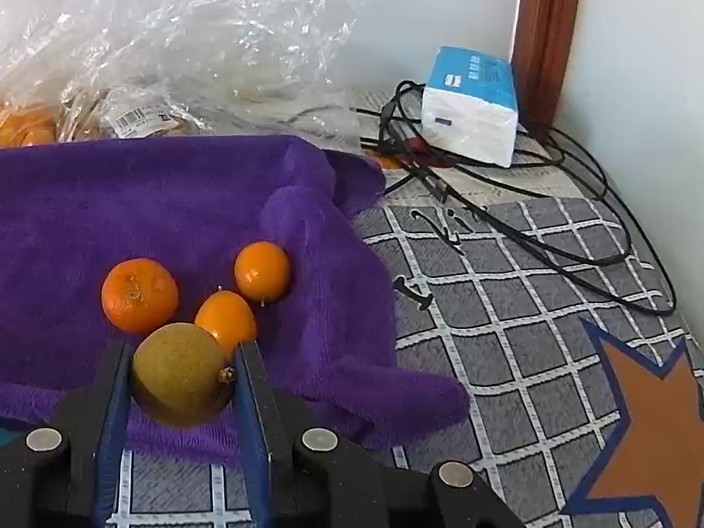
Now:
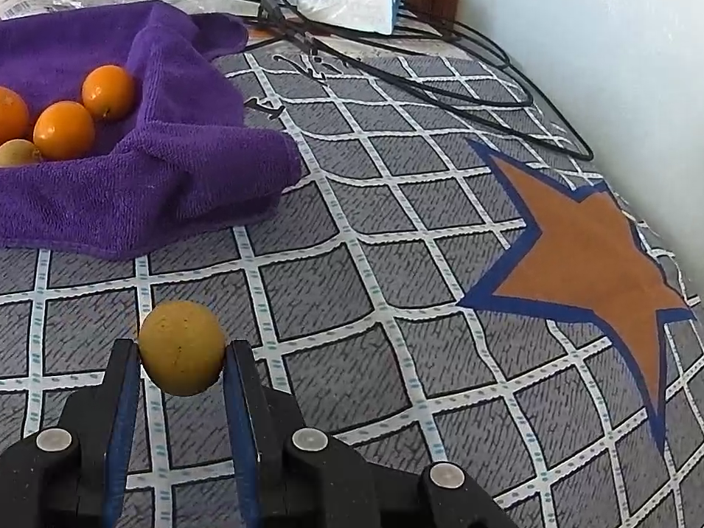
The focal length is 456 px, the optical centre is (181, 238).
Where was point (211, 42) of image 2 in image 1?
[348, 188]
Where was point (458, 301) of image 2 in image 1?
[560, 509]
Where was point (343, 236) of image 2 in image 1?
[485, 461]
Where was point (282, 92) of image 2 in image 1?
[427, 269]
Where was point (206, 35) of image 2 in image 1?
[343, 180]
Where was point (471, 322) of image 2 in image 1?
[566, 527]
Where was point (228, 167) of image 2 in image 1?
[410, 422]
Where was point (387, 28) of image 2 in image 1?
[507, 161]
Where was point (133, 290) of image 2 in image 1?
hidden
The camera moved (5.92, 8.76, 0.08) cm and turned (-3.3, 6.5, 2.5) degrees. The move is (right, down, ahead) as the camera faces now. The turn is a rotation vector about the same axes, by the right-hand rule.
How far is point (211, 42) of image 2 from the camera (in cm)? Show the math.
Same point in image 1: (348, 188)
Lens distortion: too large to triangulate
Depth by eye: about 31.3 cm
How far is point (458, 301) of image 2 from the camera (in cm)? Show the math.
Same point in image 1: (560, 509)
Lens distortion: too large to triangulate
Depth by eye: about 15.4 cm
